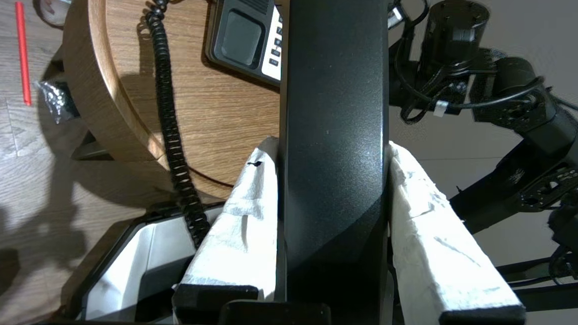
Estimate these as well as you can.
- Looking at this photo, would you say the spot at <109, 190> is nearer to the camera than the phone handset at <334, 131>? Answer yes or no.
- no
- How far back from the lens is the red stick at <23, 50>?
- 30.3in
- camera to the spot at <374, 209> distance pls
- 4.5in
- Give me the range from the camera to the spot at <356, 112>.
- 4.6in
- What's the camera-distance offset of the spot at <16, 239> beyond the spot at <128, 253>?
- 4.2in
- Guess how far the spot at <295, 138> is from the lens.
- 4.7in
